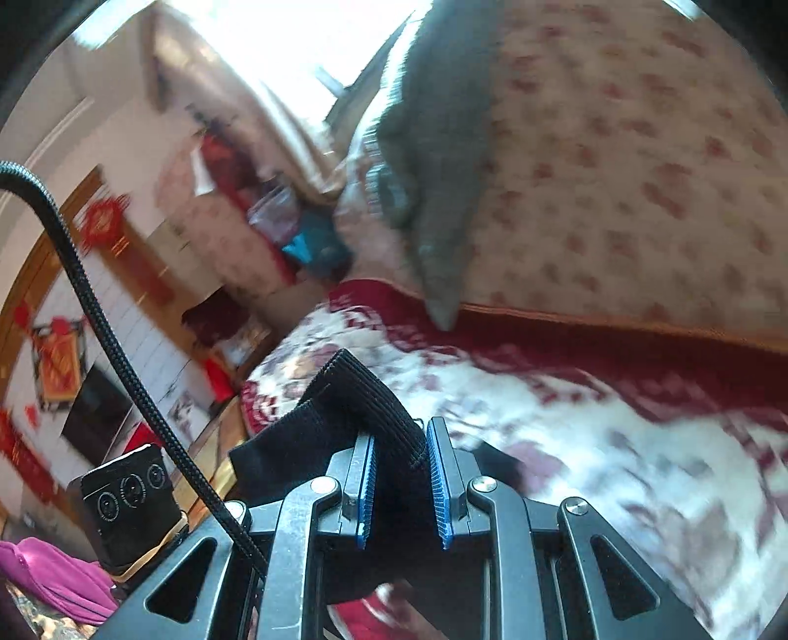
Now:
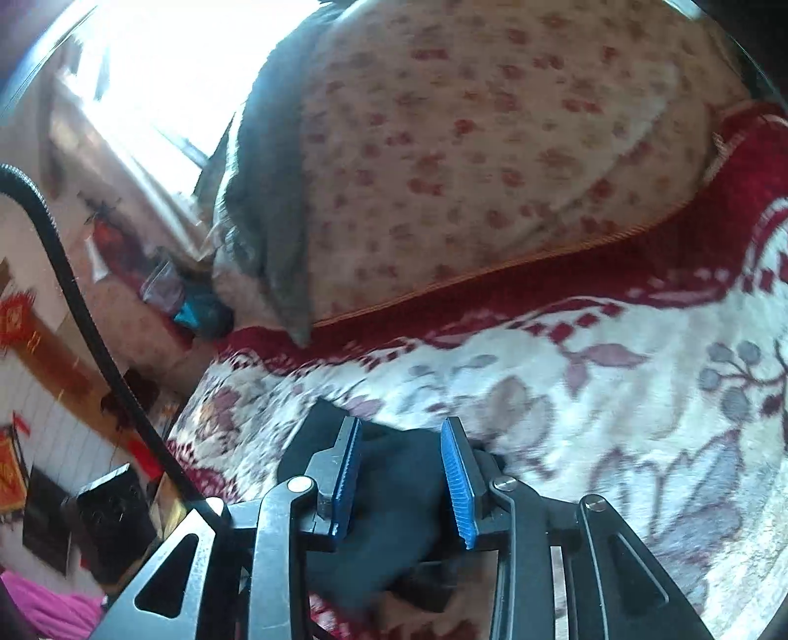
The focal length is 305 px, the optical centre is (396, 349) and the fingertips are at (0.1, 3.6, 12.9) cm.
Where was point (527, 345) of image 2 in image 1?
[738, 464]
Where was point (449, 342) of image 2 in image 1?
[653, 413]
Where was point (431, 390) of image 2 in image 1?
[633, 478]
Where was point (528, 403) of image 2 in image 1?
[724, 541]
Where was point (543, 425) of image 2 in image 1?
[727, 572]
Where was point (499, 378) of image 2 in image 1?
[710, 501]
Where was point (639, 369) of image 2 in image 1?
out of view
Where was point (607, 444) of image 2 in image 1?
out of view
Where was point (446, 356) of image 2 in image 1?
[651, 435]
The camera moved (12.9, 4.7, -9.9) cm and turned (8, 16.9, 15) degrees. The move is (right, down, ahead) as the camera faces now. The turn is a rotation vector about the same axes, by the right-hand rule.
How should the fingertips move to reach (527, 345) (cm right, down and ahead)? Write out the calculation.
In image 1: (738, 464)
Lens distortion: too large to triangulate
Depth by eye ≈ 28.0 cm
Right of the camera ≈ 12.8 cm
Down from the camera ≈ -0.4 cm
From the fingertips = (right, down, depth) − fingertips = (12.8, -0.4, 28.0) − (0.1, 3.6, 12.9) = (12.7, -4.0, 15.1) cm
Between the fingers? no
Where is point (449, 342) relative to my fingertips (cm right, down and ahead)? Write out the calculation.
In image 1: (653, 413)
Lens distortion: too large to triangulate
Depth by eye ≈ 37.6 cm
Right of the camera = (x − centre x) × depth / focal length = (449 − 396) × 37.6 / 305 = 6.5 cm
Down from the camera = (y − centre y) × depth / focal length = (342 − 349) × 37.6 / 305 = -0.9 cm
From the fingertips = (right, down, depth) − fingertips = (6.5, -0.9, 37.6) − (0.1, 3.6, 12.9) = (6.4, -4.5, 24.7) cm
Between the fingers? no
